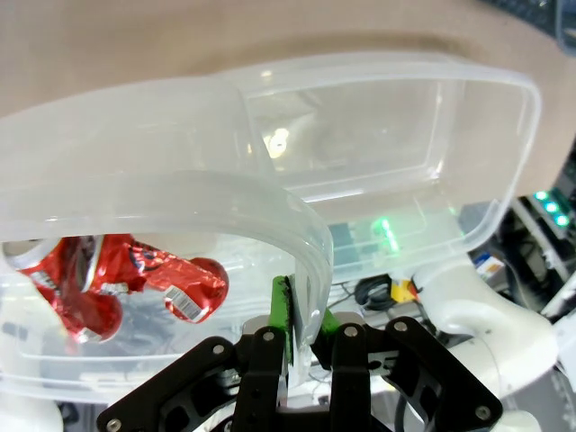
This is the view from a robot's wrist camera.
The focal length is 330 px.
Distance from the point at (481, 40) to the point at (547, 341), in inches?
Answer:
approx. 16.5 in
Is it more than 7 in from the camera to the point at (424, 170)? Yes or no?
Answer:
yes
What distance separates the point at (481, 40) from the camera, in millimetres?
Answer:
approx. 254 mm
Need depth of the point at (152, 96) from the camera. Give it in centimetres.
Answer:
approx. 25.4 cm
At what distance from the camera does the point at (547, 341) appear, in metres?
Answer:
approx. 0.350 m
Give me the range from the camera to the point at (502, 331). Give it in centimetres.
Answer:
approx. 38.9 cm
